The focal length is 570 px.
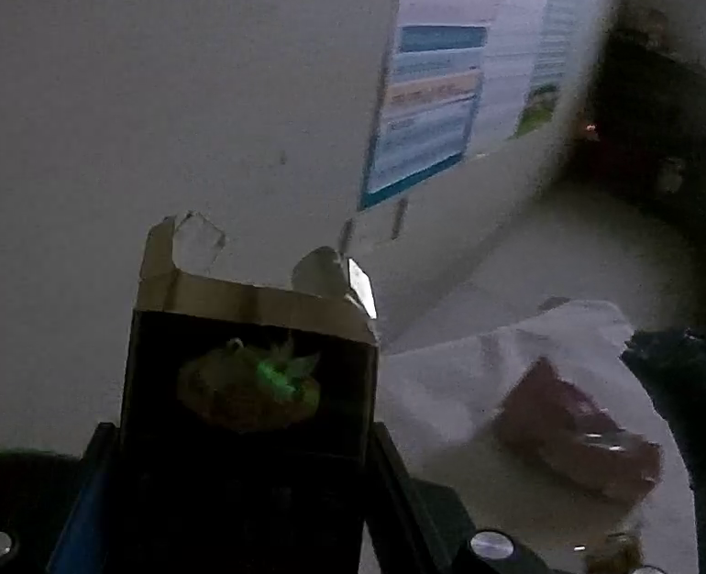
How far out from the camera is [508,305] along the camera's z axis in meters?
1.454

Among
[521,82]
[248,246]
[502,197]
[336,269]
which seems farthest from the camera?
[502,197]

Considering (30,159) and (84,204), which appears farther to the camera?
(84,204)

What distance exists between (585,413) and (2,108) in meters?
0.499

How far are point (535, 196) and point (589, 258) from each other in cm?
29.4

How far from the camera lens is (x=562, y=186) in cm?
229.7

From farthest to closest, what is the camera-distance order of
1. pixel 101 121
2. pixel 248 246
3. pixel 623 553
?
pixel 248 246 → pixel 101 121 → pixel 623 553

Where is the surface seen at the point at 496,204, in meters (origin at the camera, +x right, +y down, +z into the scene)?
(0.397, -0.224, 1.501)

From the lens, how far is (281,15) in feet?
1.668

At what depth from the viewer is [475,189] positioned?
128.4cm

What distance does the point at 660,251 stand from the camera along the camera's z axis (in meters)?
2.025

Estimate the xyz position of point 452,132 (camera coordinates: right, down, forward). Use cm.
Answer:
(19.2, -28.3, 101.4)

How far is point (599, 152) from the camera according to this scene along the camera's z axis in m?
2.435

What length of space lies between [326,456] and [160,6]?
1.332ft

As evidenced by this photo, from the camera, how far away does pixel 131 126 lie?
1.383ft

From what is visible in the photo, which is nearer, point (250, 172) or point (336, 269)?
point (336, 269)

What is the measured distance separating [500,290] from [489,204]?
0.234 m

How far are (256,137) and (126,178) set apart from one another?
0.166 m

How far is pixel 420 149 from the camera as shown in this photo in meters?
0.926

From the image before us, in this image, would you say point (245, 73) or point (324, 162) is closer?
point (245, 73)

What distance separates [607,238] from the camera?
6.506 ft

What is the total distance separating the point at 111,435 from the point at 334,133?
624 mm

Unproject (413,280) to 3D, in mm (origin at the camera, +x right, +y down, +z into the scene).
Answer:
(129, -14, 1186)
